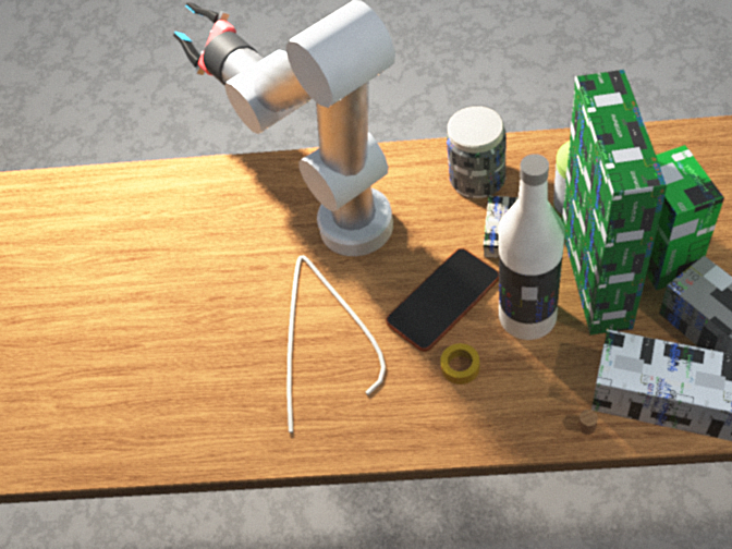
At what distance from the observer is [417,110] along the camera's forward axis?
8.355 ft

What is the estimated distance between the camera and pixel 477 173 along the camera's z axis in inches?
48.91

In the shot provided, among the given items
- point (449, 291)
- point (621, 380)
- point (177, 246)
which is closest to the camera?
point (621, 380)

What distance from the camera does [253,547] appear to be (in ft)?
6.195

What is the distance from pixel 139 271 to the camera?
1.295m

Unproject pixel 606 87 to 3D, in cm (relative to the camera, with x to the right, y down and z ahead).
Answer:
(27.0, -21.0, 98.9)

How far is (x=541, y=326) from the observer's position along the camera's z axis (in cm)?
112.8

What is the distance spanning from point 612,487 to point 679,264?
2.857 ft

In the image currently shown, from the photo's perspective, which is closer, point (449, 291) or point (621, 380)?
point (621, 380)

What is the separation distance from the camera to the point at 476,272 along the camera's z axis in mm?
1211

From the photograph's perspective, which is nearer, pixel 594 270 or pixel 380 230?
pixel 594 270

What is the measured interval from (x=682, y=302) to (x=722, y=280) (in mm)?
58

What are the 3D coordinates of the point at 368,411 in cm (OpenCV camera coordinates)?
(0.4, 17.2, 112.3)

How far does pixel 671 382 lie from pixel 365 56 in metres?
0.507

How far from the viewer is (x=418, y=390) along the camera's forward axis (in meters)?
1.131

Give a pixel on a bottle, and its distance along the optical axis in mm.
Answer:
(531, 256), 999 mm

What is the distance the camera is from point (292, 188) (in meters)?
1.348

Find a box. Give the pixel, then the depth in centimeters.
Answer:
[723,314], 105.8 centimeters

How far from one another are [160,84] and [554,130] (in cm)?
170.0
